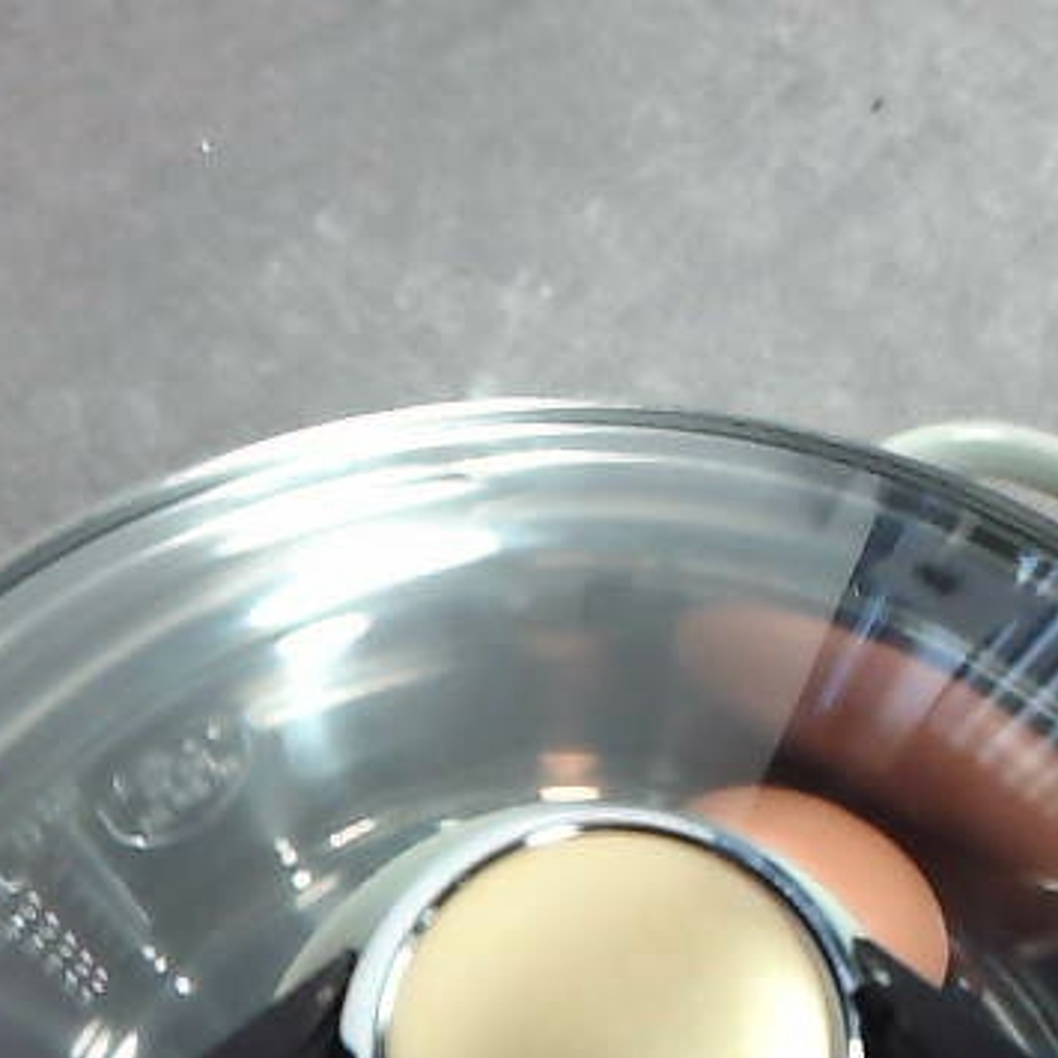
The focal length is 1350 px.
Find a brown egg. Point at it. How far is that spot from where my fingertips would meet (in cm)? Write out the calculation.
Where the fingertips would meet: at (605, 990), depth ≈ 13.3 cm
Brown egg: at (800, 827), depth ≈ 24.0 cm
Forward = object depth - fingertip depth = 24.0 - 13.3 = 10.7 cm
Right of the fingertips ≈ 3.4 cm
Down from the fingertips ≈ -0.7 cm
Straight-line distance = sqrt(forward^2 + right^2 + down^2) = sqrt(10.7^2 + 3.4^2 + (-0.7)^2) = 11.2 cm
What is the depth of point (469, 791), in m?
0.234
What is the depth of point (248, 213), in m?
0.436
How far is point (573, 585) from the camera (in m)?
0.226
